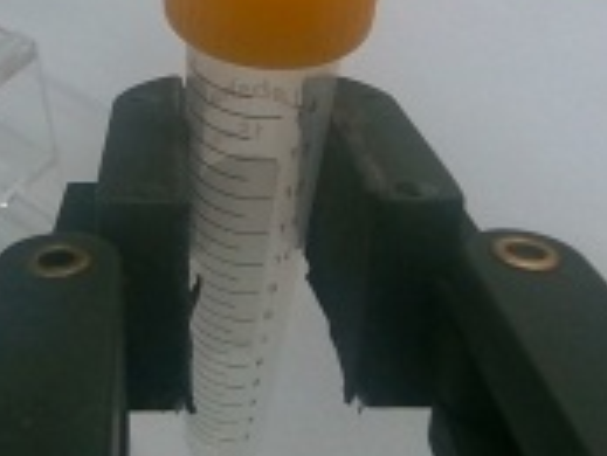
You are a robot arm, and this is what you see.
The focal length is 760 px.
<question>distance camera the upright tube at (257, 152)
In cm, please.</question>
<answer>7.9 centimeters.</answer>
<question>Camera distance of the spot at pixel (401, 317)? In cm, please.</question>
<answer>8.3 centimeters.</answer>
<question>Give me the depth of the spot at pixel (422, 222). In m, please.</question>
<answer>0.079 meters.</answer>
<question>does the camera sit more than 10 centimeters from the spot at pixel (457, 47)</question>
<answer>Yes.</answer>
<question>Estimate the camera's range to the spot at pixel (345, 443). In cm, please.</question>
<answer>19.3 centimeters.</answer>
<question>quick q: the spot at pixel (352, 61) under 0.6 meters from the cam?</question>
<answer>Yes.</answer>
